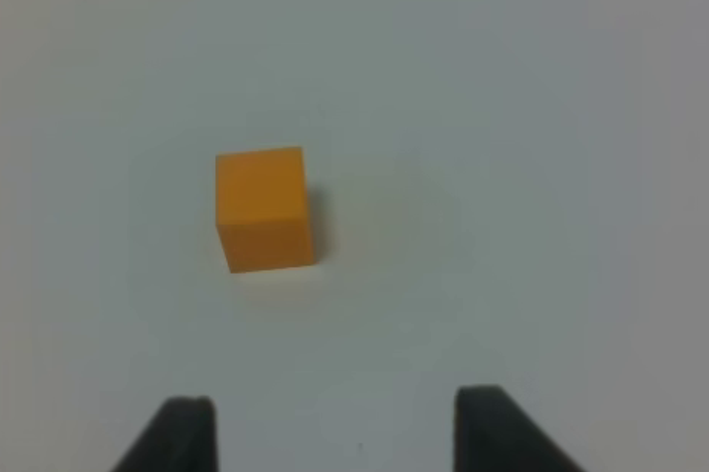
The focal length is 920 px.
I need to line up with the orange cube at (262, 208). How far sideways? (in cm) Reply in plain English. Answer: The left/right gap between the gripper fingers and the orange cube at (262, 208) measures 1.6 cm left.
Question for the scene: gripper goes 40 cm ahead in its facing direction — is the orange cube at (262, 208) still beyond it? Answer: nope
